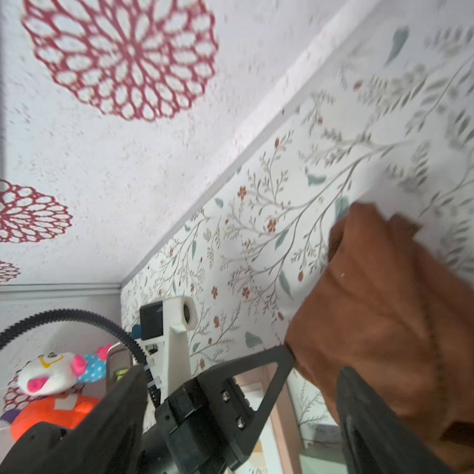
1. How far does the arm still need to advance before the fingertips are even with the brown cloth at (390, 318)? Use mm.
The brown cloth at (390, 318): 75 millimetres.
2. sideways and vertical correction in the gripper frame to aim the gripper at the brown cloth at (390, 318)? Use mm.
Aligning the claw with the brown cloth at (390, 318) in the tool frame takes 100 millimetres right and 41 millimetres down.
